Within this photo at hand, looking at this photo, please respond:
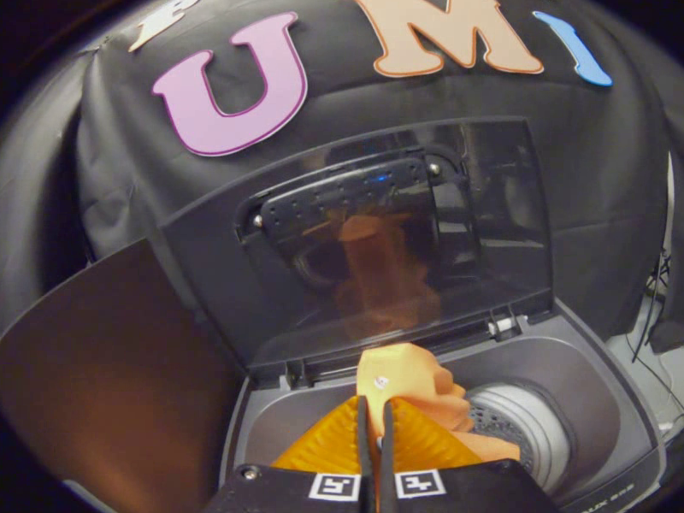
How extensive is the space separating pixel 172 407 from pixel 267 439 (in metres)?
0.100

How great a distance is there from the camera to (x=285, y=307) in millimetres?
253

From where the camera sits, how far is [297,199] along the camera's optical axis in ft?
0.697

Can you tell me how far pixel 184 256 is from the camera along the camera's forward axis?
239mm

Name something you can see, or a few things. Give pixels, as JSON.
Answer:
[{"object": "top-loading washing machine", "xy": [594, 446]}]

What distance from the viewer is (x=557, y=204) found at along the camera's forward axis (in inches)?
16.38

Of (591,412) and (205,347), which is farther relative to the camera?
(205,347)

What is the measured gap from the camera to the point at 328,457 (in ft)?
0.224

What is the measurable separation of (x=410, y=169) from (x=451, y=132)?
0.049 m

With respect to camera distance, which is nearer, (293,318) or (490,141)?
(490,141)

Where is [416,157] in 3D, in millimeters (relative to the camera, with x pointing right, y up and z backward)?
(54, 88, -196)

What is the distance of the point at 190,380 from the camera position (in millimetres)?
197

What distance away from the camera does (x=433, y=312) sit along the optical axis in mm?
246

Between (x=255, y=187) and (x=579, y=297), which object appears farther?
(x=579, y=297)

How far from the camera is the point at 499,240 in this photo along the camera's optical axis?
0.217 m

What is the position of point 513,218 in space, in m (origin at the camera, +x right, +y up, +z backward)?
(0.145, 0.042, -0.208)

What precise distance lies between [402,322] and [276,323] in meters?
0.121

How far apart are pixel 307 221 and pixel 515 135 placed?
0.192m
